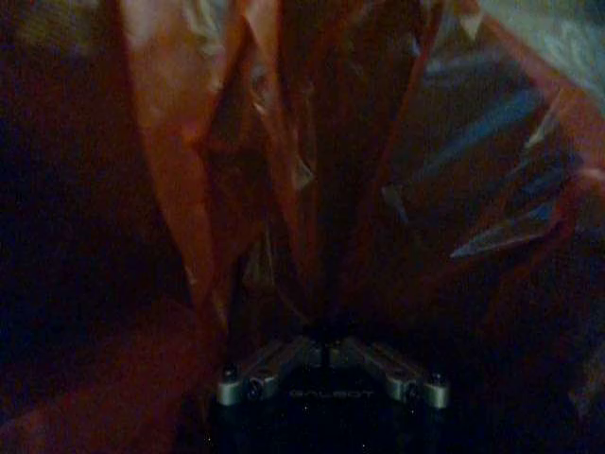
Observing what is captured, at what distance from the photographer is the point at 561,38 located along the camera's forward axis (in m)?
0.506

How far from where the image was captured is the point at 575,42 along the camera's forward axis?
0.507 m

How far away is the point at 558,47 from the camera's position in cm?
50.0

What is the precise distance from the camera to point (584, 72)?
1.612ft
